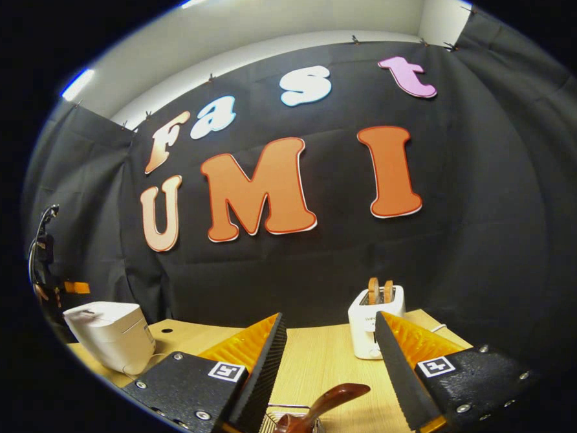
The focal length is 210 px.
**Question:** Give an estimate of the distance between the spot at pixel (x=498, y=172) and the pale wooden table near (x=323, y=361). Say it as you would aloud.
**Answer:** Seventy-seven centimetres.

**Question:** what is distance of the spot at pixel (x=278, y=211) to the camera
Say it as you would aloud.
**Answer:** Sixty centimetres.

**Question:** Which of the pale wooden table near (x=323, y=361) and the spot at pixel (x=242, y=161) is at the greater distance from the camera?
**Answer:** The spot at pixel (x=242, y=161).

